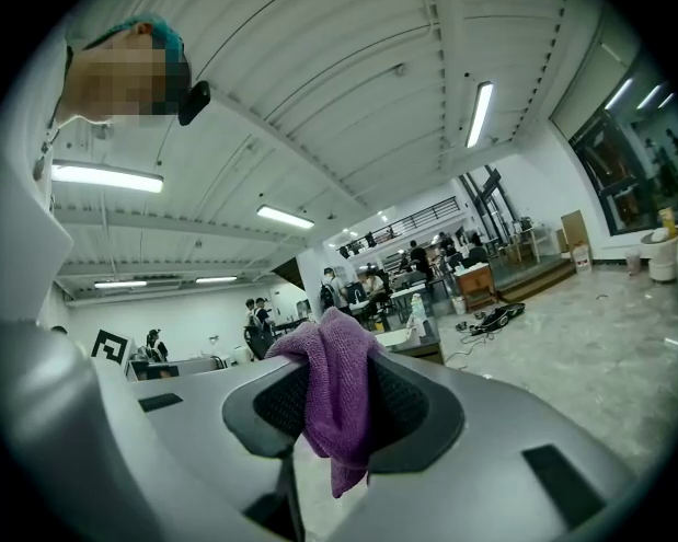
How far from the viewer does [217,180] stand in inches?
62.92

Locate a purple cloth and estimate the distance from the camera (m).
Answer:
[333,412], 0.079 m

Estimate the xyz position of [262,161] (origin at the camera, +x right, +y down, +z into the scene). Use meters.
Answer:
(-0.902, -1.277, 1.634)

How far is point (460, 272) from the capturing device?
2.67m

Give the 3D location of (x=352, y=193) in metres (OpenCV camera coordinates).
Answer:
(0.234, -1.409, 2.827)

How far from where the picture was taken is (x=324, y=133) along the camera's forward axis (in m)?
1.54

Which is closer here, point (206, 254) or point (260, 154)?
point (260, 154)

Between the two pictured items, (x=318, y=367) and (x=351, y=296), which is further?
(x=351, y=296)

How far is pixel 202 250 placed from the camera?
9.604 ft

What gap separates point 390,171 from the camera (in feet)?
8.52

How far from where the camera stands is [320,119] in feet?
4.43

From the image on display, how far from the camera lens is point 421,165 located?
2609 millimetres

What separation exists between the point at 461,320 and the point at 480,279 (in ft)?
2.62

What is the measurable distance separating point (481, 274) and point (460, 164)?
2289 millimetres

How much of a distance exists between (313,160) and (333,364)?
2.30m

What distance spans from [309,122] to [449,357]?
3.05 meters

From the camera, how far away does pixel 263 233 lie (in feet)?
10.78
